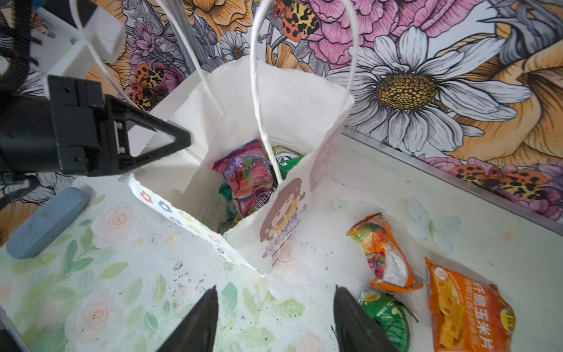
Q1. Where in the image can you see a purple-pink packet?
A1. x=249, y=179

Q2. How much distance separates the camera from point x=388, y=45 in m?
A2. Approximately 0.353 metres.

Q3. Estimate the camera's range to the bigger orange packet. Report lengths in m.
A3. Approximately 0.316 metres.

